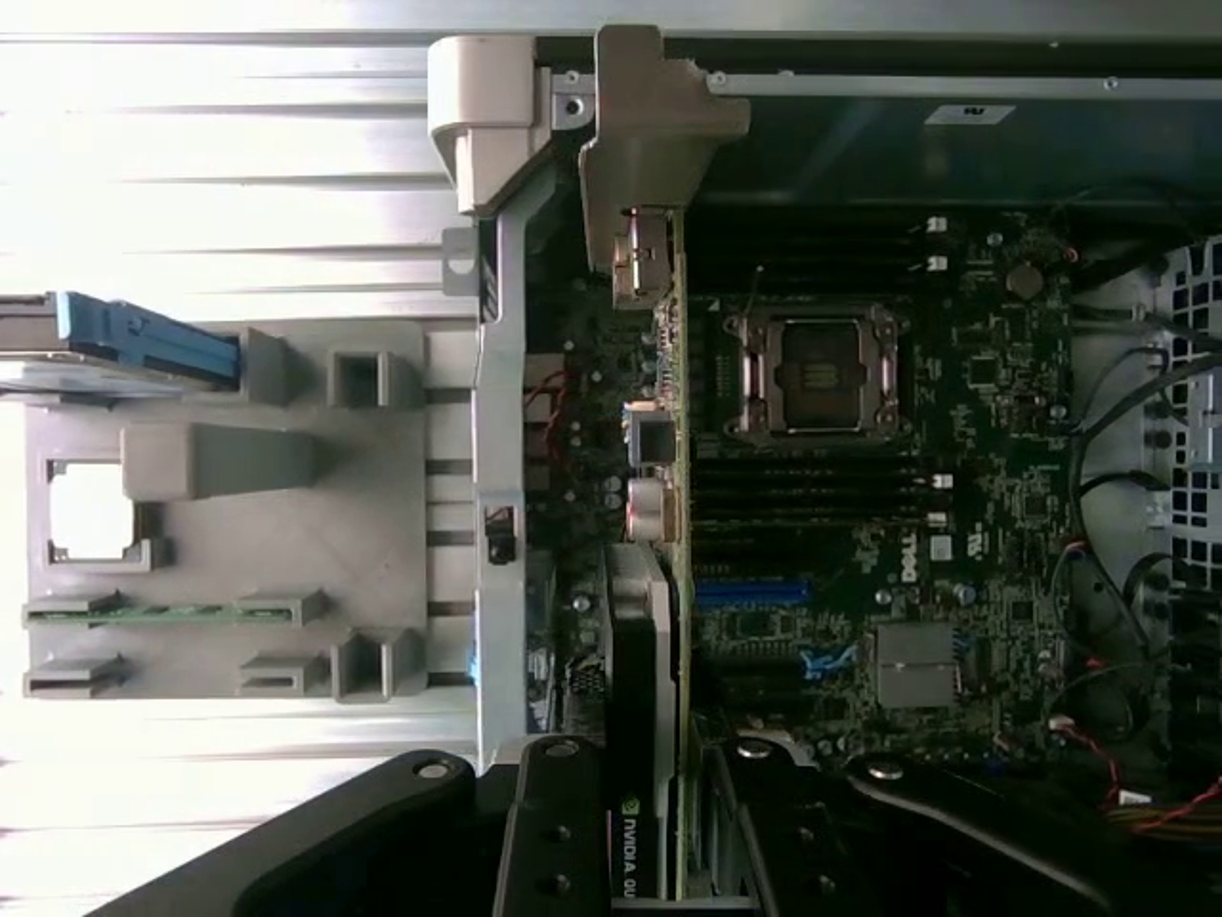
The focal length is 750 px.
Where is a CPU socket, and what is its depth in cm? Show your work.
Pixel: (821, 371)
Opposite edges: (744, 376), (897, 373)
Size in the image = √((897 − 744)² + (376 − 373)²) = 153 px
Actual size ≈ 8.3 cm
Depth = focal length × actual size ÷ size in the image = 750 × 8.3 ÷ 153 = 40.7 cm
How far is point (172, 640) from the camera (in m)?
0.414
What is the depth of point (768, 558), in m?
0.408
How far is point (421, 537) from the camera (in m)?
0.420
